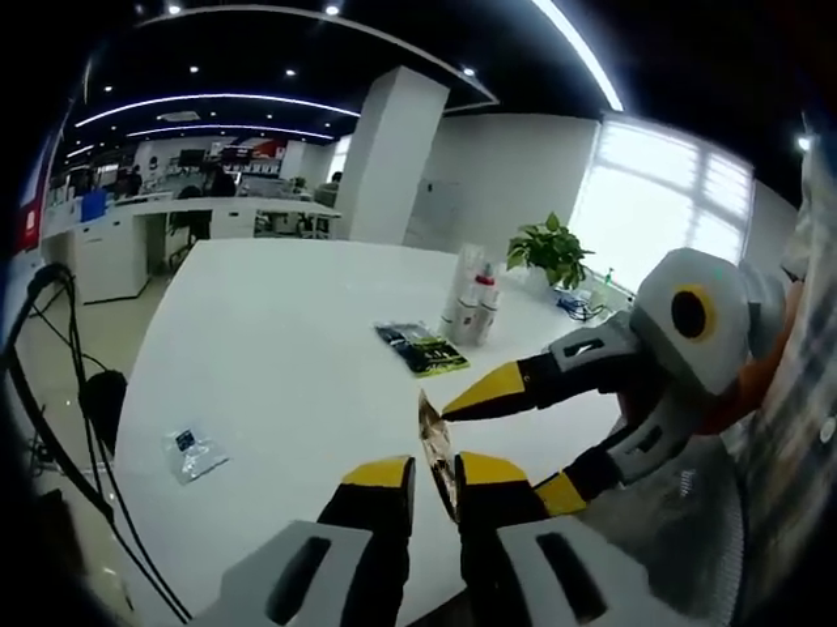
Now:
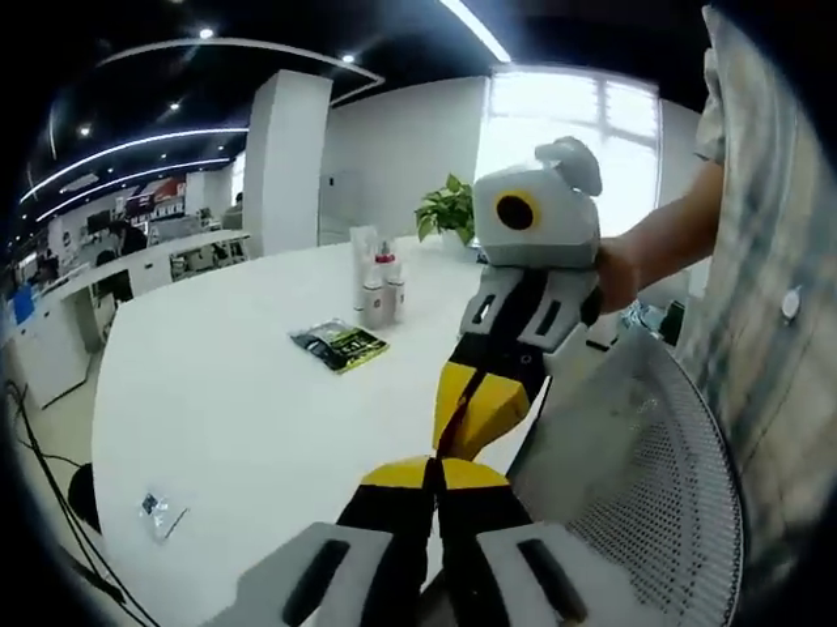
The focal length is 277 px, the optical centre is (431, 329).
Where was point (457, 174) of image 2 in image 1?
[557, 214]
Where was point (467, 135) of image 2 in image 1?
[570, 176]
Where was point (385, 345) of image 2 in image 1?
[465, 362]
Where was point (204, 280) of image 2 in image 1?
[290, 244]
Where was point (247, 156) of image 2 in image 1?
[353, 140]
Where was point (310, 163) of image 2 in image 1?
[414, 164]
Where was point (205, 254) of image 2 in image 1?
[291, 220]
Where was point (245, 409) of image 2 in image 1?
[316, 382]
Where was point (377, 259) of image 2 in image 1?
[477, 278]
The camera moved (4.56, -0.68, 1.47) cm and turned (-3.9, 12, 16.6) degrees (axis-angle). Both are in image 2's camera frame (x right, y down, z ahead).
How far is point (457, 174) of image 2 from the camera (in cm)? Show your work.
In image 1: (557, 214)
Lens distortion: too large to triangulate
Estimated depth: about 236.1 cm
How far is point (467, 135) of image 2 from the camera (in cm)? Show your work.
In image 1: (570, 176)
Lens distortion: too large to triangulate
Estimated depth: about 216.0 cm
